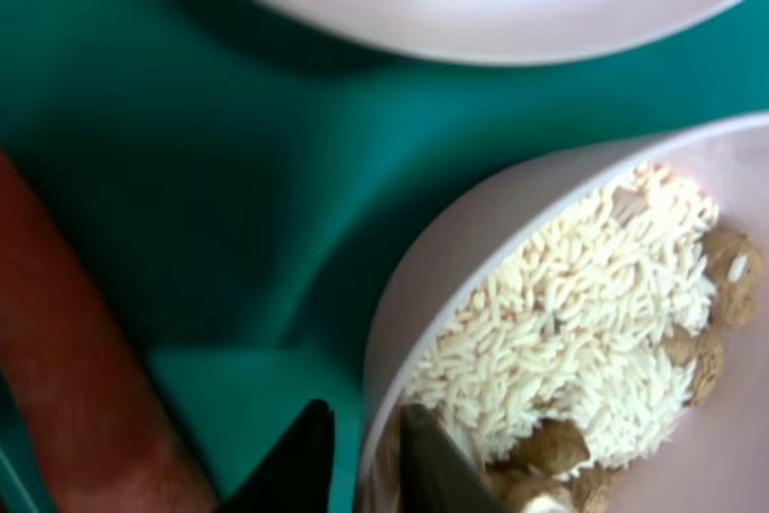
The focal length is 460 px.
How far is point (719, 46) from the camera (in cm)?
10.4
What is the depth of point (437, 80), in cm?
9.5
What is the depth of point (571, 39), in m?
0.090
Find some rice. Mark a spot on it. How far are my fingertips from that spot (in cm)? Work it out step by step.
Where the fingertips would meet: at (362, 421), depth ≈ 9.5 cm
Rice: at (510, 346), depth ≈ 10.6 cm
Forward = object depth - fingertip depth = 10.6 - 9.5 = 1.1 cm
Right of the fingertips ≈ 3.4 cm
Down from the fingertips ≈ -1.3 cm
Total distance = sqrt(forward^2 + right^2 + down^2) = sqrt(1.1^2 + 3.4^2 + (-1.3)^2) = 3.8 cm
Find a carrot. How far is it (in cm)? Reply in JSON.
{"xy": [114, 463], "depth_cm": 8.2}
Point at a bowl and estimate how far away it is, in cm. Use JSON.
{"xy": [494, 33], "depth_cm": 8.8}
